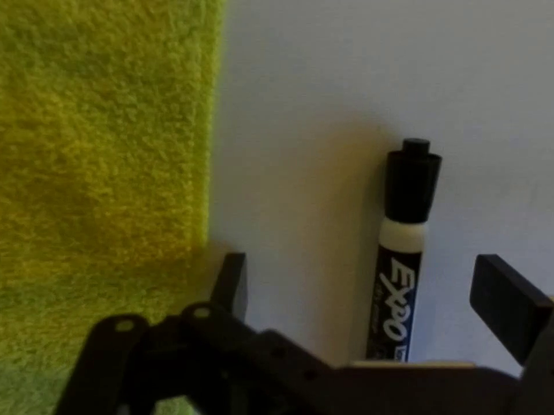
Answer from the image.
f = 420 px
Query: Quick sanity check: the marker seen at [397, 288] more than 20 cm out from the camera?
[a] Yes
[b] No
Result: [b] No
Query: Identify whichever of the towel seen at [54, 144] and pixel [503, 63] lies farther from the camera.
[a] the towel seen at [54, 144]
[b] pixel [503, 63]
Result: [b] pixel [503, 63]
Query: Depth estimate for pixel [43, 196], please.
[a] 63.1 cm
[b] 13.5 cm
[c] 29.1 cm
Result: [b] 13.5 cm
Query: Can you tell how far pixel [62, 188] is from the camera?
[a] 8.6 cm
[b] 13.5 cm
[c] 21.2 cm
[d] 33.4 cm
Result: [b] 13.5 cm
